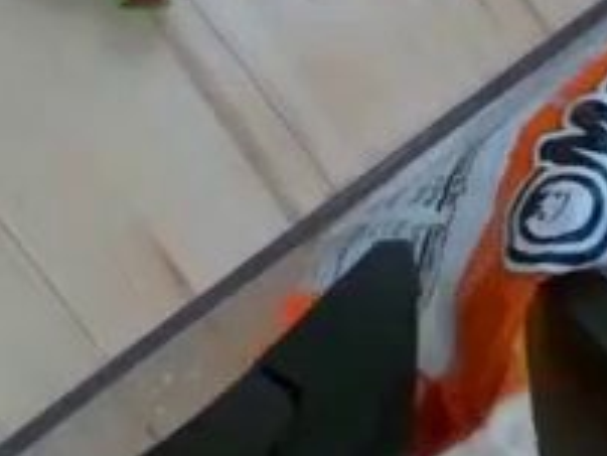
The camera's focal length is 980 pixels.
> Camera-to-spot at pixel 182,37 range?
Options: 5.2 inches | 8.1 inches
8.1 inches
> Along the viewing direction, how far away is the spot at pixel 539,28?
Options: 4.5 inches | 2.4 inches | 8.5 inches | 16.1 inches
8.5 inches
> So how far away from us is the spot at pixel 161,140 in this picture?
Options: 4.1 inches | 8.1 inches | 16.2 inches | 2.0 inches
8.1 inches
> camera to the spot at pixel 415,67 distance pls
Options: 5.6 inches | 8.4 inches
8.4 inches
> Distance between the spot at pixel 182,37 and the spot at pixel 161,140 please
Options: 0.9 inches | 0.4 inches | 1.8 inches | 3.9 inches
0.9 inches
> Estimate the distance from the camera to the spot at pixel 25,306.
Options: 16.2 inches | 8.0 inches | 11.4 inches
8.0 inches
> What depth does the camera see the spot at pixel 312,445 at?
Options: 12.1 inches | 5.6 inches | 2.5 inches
2.5 inches
